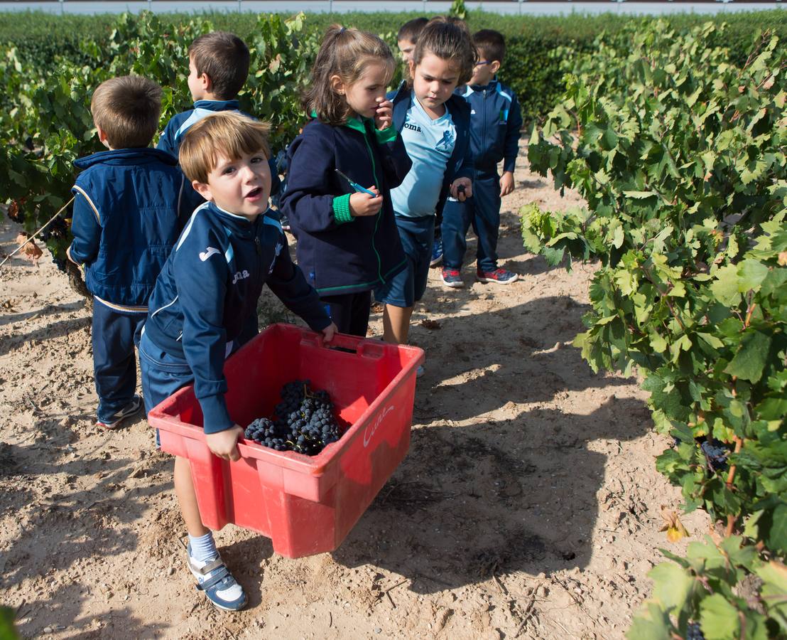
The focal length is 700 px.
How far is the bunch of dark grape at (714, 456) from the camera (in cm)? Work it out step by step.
Opposite edges: (714, 439), (714, 470)
Actual span ≈ 12.0 cm
Apparent span = 470 - 439 = 31 px
Depth = focal length × actual span / apparent span = 700 × 12.0 / 31 = 271.0 cm
